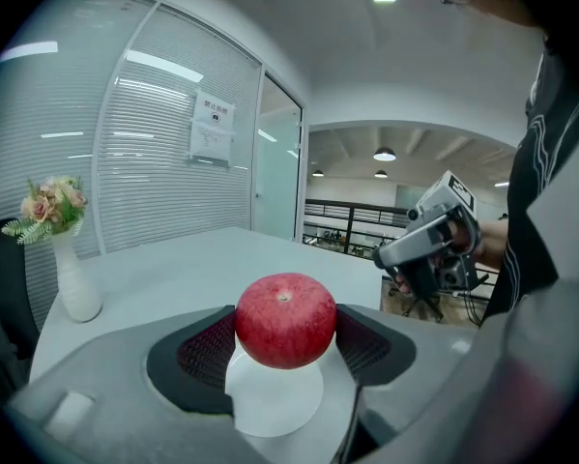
What's the depth of the surface at (267,328) in this frame?
[A] 1.8 centimetres
[B] 7.0 centimetres
[C] 3.6 centimetres
[D] 13.6 centimetres
Answer: [B] 7.0 centimetres
Along the viewing direction, how far away is the surface at (239,202)?
[A] 59.0 centimetres
[B] 118.1 centimetres
[C] 14.7 centimetres
[D] 29.4 centimetres
Answer: [B] 118.1 centimetres
What distance separates the surface at (275,355) from the camera?
[A] 3.7 centimetres
[B] 6.7 centimetres
Answer: [B] 6.7 centimetres
how far away is the red apple near (284,321) from the camera in this shot
[A] 3.5 centimetres
[B] 1.7 centimetres
[C] 7.0 centimetres
Answer: [C] 7.0 centimetres
From where the camera stands, is the surface at (225,175) or the surface at (336,328) closer?
[A] the surface at (225,175)
[B] the surface at (336,328)
Answer: [B] the surface at (336,328)
The surface at (227,160) or the surface at (379,298), farther from camera?
[A] the surface at (379,298)
[B] the surface at (227,160)
Answer: [B] the surface at (227,160)
